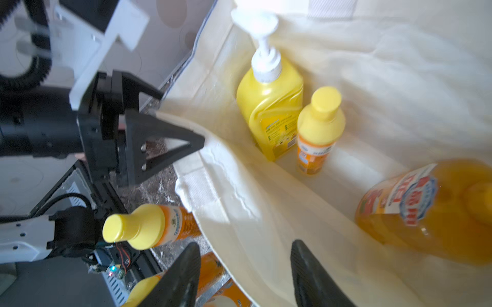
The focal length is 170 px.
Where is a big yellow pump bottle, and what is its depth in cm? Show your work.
Position in the image: (269, 97)
Endpoints: (238, 85), (303, 81)
Size in the image = √((303 − 238)² + (85 − 81)²) = 65 px
Real size ≈ 8.7 cm
Depth = focal length × real size ÷ size in the image = 170 × 8.7 ÷ 65 = 22.8 cm
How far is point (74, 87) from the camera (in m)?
0.13
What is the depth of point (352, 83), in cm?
21.6
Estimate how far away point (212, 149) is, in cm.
19.3
